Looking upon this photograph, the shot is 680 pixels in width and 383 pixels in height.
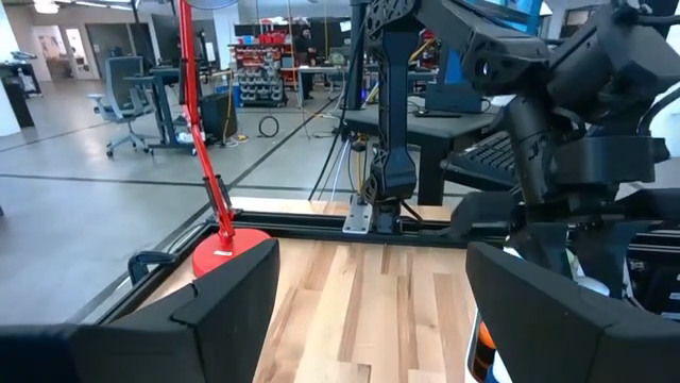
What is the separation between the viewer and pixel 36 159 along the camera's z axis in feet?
12.722

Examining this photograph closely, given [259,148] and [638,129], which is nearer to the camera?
[638,129]

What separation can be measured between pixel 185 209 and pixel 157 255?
234.3cm

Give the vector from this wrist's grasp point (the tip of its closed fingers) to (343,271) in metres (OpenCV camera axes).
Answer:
(-0.009, 0.113, 0.482)

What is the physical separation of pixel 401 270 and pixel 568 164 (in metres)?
0.368

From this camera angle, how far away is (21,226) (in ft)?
8.198

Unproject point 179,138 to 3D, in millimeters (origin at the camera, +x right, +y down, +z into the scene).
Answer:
(-1948, -664, 4068)

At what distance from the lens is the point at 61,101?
16.810 feet

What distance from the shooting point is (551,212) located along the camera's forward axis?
0.287 m

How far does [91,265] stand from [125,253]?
18.5 cm

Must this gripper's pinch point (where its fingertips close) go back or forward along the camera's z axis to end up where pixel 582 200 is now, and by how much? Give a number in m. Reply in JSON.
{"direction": "forward", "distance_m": 0.161}

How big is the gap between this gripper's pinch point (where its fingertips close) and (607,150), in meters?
0.225

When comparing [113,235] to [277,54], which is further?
[277,54]

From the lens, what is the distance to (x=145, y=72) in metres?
3.809

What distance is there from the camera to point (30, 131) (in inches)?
187.26

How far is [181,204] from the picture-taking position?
2.796 m

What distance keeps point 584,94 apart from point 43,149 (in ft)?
18.298

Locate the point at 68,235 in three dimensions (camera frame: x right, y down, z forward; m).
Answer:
(-1.916, 0.285, 2.374)

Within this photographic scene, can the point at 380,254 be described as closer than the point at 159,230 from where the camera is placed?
Yes

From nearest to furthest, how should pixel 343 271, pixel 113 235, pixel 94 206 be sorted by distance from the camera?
pixel 343 271 < pixel 113 235 < pixel 94 206

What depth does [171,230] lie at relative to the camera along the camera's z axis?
244.0 centimetres

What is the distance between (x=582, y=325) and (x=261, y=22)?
19.055 ft

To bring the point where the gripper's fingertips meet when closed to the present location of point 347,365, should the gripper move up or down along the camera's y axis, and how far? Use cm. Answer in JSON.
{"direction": "down", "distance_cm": 19.0}

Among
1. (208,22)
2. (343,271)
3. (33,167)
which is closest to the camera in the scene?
(343,271)

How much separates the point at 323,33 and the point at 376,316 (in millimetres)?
5508

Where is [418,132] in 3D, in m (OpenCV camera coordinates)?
(0.203, -0.168, 0.930)

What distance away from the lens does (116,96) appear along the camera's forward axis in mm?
3653
